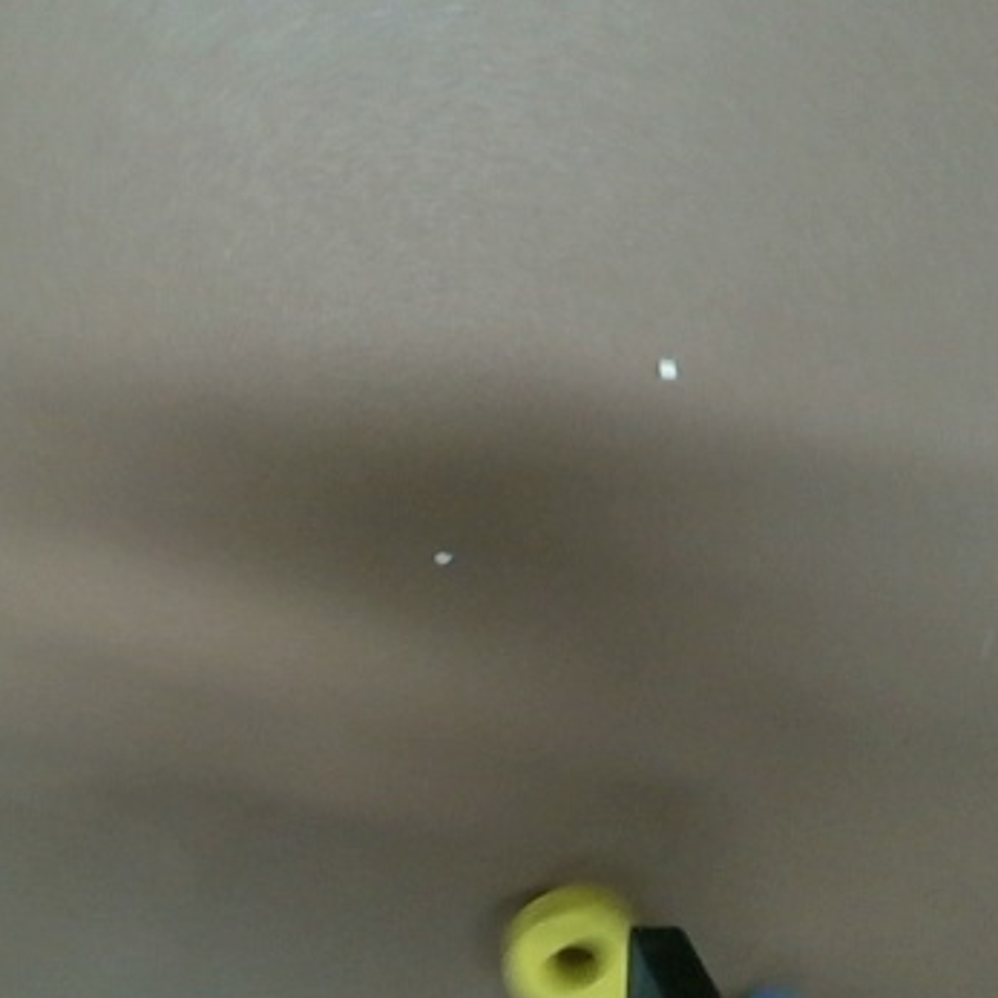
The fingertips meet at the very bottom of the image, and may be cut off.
[INFO] Fingers up or down in cam image for the yellow rounded letter seen at 568,956: Down
[INFO] sensor-to-yellow rounded letter seen at 568,956 distance: 22 cm
[INFO] the yellow rounded letter seen at 568,956 horizontal side vs hand: Right
